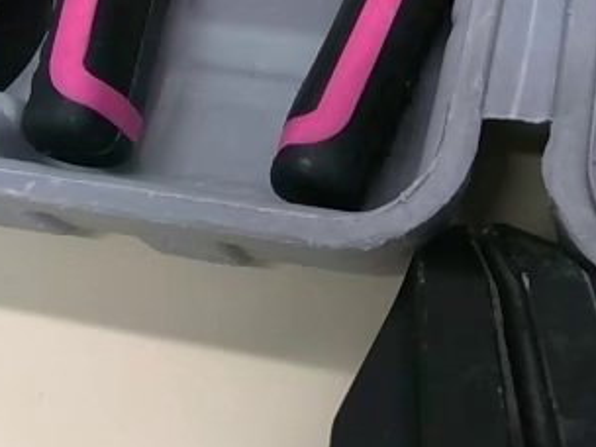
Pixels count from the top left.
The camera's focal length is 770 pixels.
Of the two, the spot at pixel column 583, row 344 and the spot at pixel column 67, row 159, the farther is the spot at pixel column 67, row 159.
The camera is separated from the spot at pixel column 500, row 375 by 0.07 metres.
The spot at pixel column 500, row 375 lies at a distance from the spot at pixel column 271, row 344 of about 0.04 metres.
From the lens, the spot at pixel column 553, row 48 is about 0.09 metres away.
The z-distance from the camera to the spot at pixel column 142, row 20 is 0.10 metres.
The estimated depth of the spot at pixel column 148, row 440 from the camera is 0.10 metres.
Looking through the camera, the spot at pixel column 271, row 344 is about 0.10 metres away.
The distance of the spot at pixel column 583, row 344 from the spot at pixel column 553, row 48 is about 0.04 metres.
